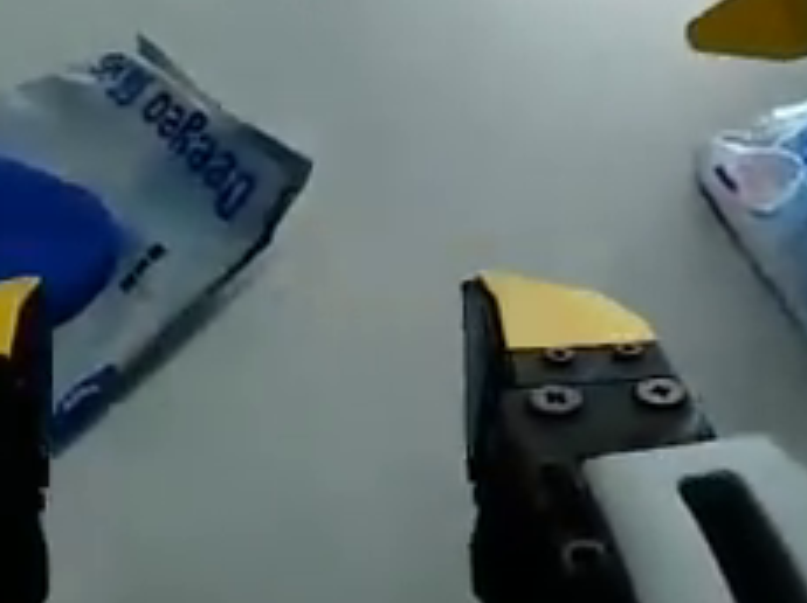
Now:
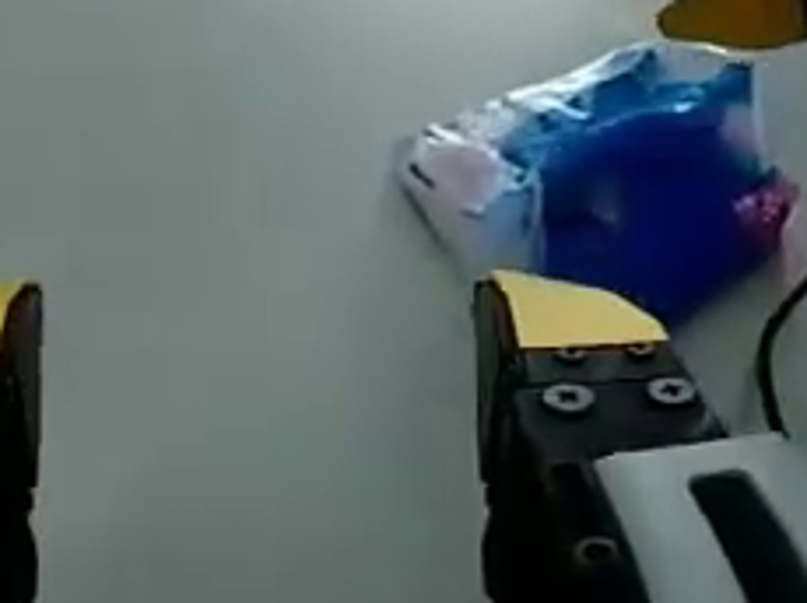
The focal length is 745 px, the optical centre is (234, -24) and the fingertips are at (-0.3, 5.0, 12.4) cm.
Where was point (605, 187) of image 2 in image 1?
out of view
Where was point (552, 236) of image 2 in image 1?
out of view
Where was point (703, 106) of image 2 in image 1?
out of view
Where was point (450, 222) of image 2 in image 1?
[744, 223]
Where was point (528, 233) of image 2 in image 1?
out of view
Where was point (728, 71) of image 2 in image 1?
out of view
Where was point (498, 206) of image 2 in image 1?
[789, 207]
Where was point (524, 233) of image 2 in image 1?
out of view
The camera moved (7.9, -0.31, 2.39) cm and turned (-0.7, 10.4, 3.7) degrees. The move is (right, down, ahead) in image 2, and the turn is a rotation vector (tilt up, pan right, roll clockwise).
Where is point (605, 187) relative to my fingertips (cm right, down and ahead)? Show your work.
In image 1: out of view, so can't triangulate
Depth by eye ~ 21.0 cm
Right of the camera ~ 11.8 cm
Down from the camera ~ 6.7 cm
Offset = (right, down, depth) - fingertips = (11.8, 6.7, 21.0) - (-0.3, 5.0, 12.4) = (12.1, 1.7, 8.6) cm
Between the fingers? no
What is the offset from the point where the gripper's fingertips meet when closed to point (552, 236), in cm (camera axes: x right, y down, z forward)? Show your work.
In image 1: out of view, so can't triangulate
Depth by eye ~ 19.9 cm
Right of the camera ~ 9.5 cm
Down from the camera ~ 7.8 cm
Offset = (right, down, depth) - fingertips = (9.5, 7.8, 19.9) - (-0.3, 5.0, 12.4) = (9.8, 2.8, 7.5) cm
Between the fingers? no
